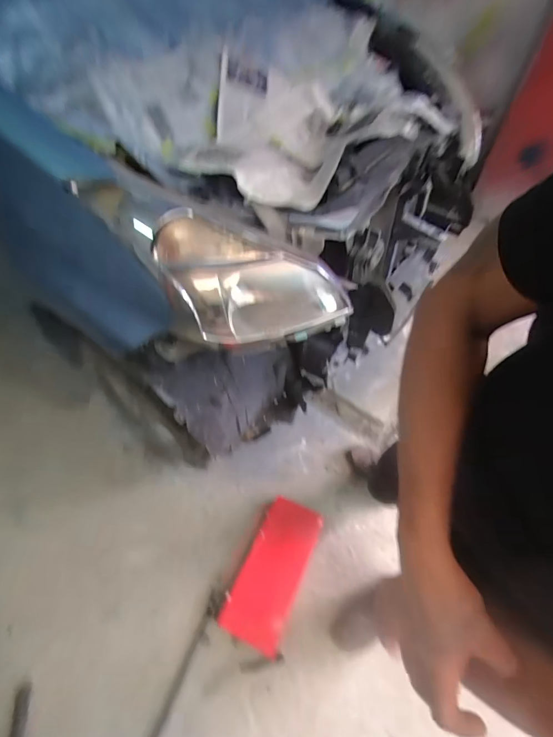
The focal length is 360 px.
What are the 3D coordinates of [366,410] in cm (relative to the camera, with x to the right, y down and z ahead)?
(37.9, 17.9, 150.8)

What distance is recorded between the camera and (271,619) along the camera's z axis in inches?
42.41

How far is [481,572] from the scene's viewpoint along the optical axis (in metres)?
0.420

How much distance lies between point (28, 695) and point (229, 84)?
1.635m

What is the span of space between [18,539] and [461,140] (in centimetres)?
190.1

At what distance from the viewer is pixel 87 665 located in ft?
3.316

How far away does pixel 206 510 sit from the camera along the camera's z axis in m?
1.227

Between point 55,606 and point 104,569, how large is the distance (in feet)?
0.506

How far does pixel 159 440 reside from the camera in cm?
132.4

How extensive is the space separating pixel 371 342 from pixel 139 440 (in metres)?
0.894

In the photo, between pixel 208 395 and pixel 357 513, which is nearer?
pixel 208 395

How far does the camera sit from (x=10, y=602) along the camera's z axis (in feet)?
3.597

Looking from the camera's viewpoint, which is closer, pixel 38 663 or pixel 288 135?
pixel 288 135

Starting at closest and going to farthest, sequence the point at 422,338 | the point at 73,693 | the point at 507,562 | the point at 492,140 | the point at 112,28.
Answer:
the point at 422,338 < the point at 507,562 < the point at 112,28 < the point at 73,693 < the point at 492,140

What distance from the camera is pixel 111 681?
3.251 ft

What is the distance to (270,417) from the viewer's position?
1192 millimetres

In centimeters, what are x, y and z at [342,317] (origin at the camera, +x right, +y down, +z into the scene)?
(14.0, -10.9, 75.9)

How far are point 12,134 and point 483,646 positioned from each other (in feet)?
3.026

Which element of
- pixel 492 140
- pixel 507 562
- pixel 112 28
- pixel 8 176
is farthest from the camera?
pixel 492 140

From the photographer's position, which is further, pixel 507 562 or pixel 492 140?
pixel 492 140

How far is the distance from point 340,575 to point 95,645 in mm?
756

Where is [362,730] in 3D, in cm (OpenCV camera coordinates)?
(22.7, 95.7, 94.5)

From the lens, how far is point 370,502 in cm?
132.0
